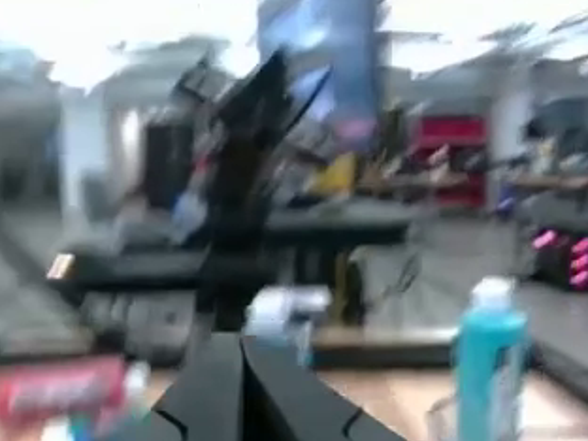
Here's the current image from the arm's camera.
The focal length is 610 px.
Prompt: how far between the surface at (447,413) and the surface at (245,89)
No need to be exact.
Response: About 38 cm, straight-line.

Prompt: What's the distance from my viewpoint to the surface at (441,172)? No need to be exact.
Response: It's 554 cm away.

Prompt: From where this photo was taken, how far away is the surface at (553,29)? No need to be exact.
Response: I'd estimate 518 cm.

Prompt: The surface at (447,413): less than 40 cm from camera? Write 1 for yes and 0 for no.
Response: 0

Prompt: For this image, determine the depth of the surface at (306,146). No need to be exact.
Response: Its depth is about 65 cm.

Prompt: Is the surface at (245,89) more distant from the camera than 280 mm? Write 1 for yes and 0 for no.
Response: 1

